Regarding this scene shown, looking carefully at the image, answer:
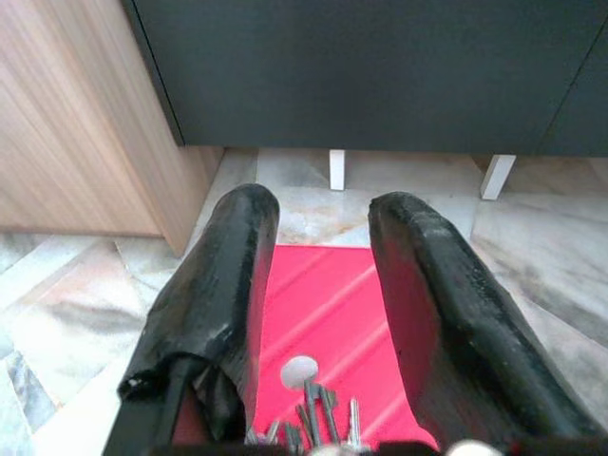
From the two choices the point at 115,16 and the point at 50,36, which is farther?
the point at 115,16

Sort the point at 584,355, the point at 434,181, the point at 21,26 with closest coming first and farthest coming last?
the point at 21,26
the point at 584,355
the point at 434,181

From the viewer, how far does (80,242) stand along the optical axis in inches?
39.51

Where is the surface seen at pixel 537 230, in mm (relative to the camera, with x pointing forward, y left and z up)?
(937, -571, -22)

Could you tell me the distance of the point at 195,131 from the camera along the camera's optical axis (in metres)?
0.851

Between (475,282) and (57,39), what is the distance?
2.197 ft

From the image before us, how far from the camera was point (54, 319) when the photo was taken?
2.832 ft

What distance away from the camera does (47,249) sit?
39.25 inches

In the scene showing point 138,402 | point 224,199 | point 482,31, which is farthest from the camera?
point 482,31

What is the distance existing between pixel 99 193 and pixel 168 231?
16.2cm

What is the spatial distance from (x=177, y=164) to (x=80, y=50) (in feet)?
1.100

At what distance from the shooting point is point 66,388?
76.4 centimetres

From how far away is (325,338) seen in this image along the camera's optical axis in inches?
13.04

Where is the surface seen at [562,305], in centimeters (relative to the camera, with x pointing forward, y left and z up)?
(81.4, -55.1, -17.9)

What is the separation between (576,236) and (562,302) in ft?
0.652

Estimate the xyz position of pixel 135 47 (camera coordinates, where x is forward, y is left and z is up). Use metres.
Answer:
(0.712, 0.311, 0.321)

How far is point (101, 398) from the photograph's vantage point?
74.6 cm

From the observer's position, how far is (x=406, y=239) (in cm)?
7.4

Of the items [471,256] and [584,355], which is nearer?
[471,256]

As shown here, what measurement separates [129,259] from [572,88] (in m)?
1.005

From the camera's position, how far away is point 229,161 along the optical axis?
3.880ft

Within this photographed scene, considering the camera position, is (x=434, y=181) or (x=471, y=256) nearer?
(x=471, y=256)

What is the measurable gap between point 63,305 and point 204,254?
3.272 ft
